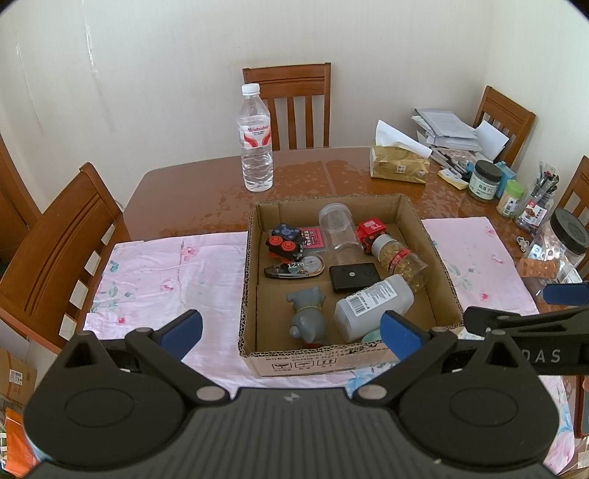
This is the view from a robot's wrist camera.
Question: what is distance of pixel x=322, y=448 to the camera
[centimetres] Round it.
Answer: 4 cm.

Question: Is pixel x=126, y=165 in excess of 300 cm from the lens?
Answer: No.

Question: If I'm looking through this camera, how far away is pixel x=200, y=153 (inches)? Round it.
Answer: 52 in.

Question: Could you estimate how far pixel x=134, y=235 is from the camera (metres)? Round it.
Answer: 0.50 m.

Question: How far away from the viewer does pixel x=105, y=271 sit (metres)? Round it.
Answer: 0.43 m.

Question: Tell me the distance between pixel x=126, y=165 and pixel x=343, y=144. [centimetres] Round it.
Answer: 120 cm.

